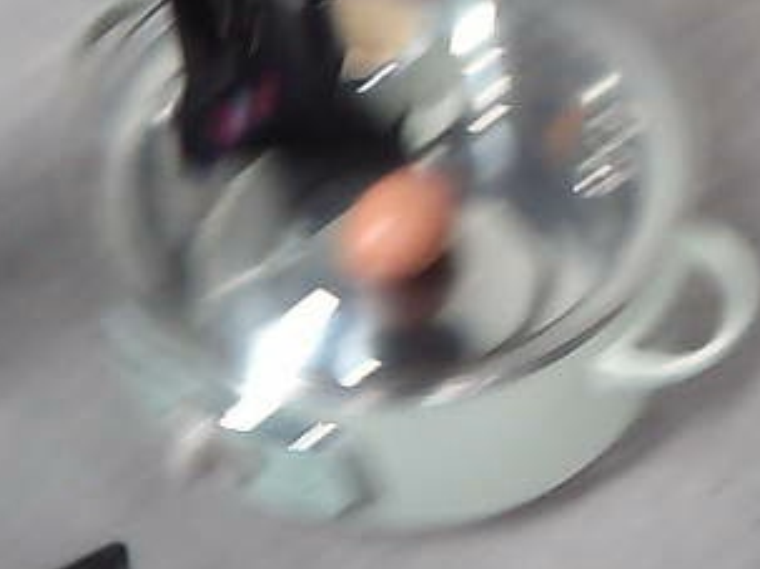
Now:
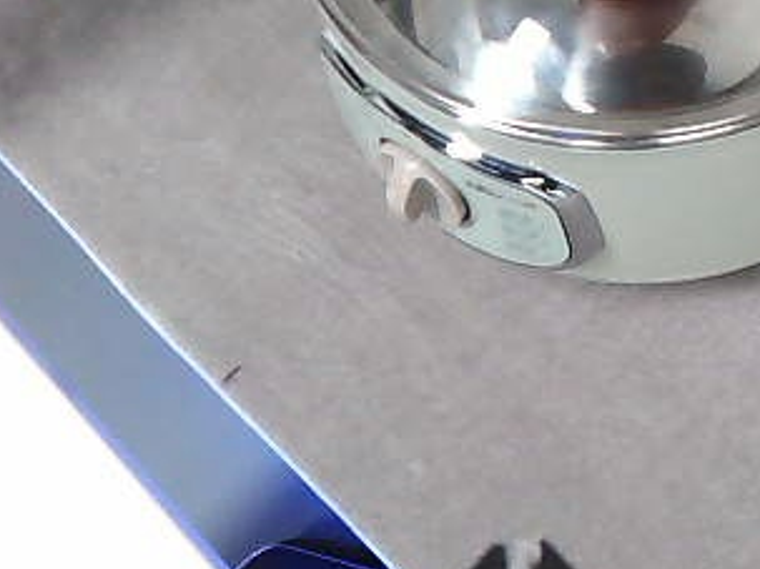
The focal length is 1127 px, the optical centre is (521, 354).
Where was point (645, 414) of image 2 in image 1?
out of view
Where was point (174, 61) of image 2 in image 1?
out of view
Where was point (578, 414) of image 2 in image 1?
out of view
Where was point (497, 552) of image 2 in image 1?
on the gripper
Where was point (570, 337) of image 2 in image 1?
out of view
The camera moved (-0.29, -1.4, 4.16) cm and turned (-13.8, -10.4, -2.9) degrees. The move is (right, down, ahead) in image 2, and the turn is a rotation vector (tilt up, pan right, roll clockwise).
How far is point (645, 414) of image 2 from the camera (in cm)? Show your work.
Same point in image 1: out of view, so can't triangulate
Depth ≈ 45.0 cm
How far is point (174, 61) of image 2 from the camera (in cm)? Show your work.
Same point in image 1: out of view, so can't triangulate
Depth ≈ 52.9 cm
